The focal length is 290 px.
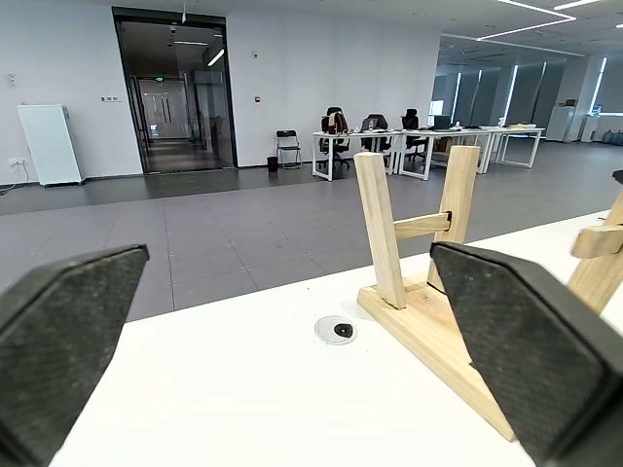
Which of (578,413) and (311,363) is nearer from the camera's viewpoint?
(578,413)

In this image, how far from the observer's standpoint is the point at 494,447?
263mm

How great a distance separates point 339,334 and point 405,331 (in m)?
0.09

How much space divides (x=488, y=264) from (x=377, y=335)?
35.8cm

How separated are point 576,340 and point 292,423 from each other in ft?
0.97

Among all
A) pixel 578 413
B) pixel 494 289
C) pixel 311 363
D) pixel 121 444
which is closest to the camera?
pixel 578 413

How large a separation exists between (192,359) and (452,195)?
1.326 feet

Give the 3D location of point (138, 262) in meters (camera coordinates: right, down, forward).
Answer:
(-0.052, 0.005, 0.090)

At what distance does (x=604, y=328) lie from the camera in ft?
0.16

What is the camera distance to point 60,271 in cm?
6.2

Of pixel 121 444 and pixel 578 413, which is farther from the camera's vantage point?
pixel 121 444

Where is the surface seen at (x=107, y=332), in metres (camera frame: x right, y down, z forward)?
(-0.052, 0.023, 0.077)

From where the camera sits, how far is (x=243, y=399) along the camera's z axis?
0.31 m

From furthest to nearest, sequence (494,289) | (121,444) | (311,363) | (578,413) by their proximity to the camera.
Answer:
(311,363) > (121,444) > (494,289) > (578,413)

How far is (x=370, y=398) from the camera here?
1.028 ft

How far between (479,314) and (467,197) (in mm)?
379

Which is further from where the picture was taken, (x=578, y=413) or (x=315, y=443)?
(x=315, y=443)

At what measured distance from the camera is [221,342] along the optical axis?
1.289 feet

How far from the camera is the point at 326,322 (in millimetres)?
430

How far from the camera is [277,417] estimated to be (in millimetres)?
294

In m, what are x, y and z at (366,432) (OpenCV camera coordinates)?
(0.054, 0.177, 0.279)

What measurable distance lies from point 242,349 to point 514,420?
0.36m

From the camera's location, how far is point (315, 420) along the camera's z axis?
29.1 centimetres
